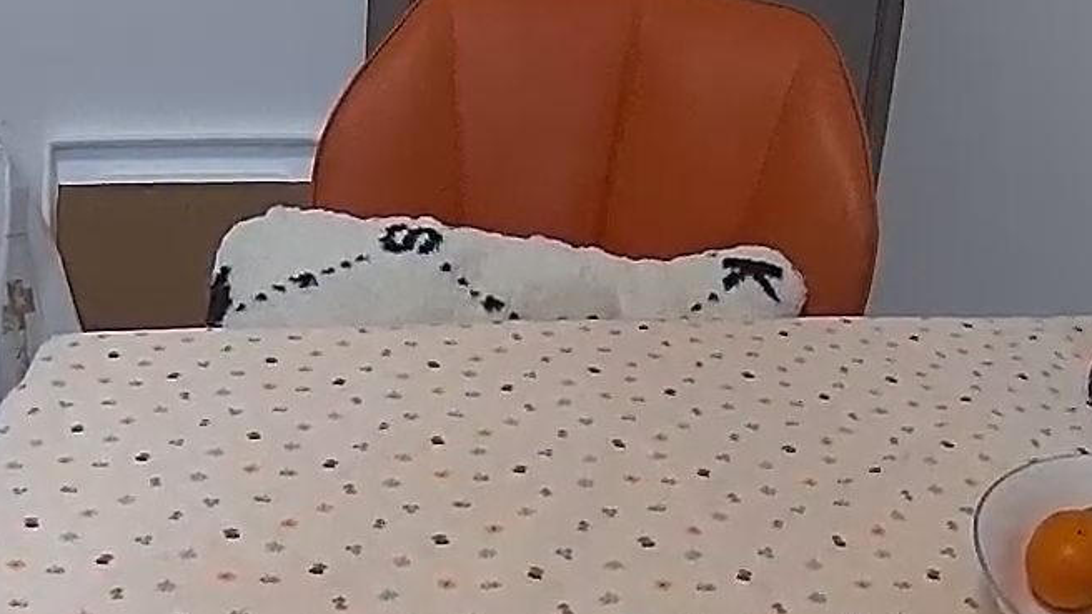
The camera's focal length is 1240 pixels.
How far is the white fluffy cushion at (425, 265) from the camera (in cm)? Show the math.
Physical size ≈ 46.6 cm
Opposite edges: (211, 268), (791, 262)
Apparent size = √((791 - 211)² + (268 - 262)²) = 580 px
Distance = focal length · physical size / apparent size = 1240 · 46.6 / 580 = 99.6 cm
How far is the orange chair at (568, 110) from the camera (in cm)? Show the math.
Physical size ≈ 44.0 cm
Opposite edges: (362, 67), (872, 174)
Apparent size = √((872 - 362)² + (174 - 67)²) = 521 px
Distance = focal length · physical size / apparent size = 1240 · 44.0 / 521 = 104.7 cm
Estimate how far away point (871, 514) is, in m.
0.556
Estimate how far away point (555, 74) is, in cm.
105.3
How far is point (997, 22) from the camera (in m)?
1.656
